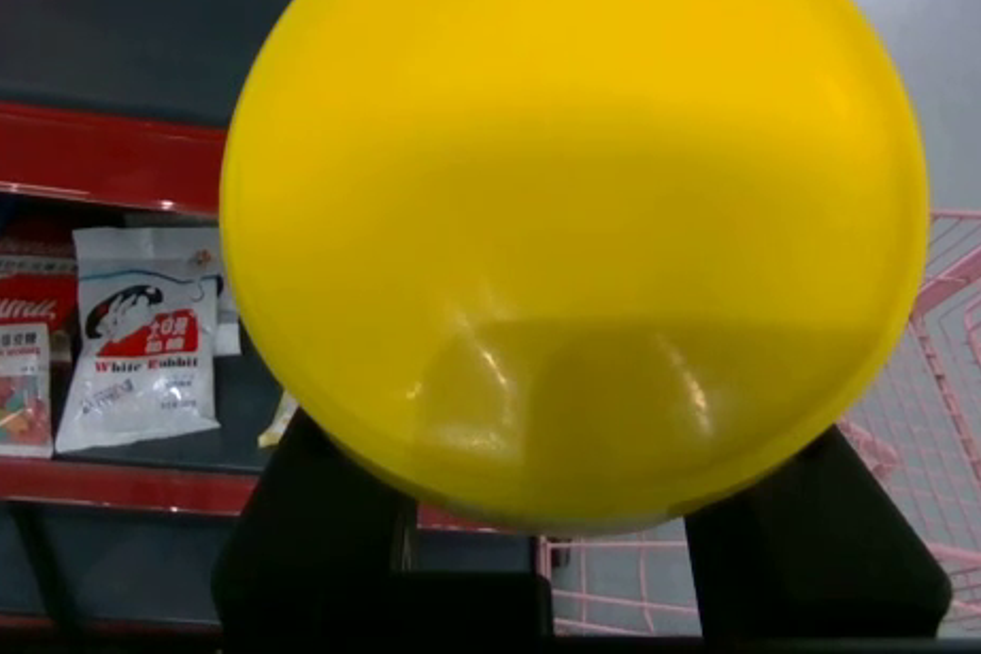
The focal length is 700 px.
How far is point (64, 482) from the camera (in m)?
0.632
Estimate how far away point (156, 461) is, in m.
0.634
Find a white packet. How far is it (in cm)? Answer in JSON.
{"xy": [139, 397], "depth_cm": 64.3}
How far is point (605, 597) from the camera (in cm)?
107.4
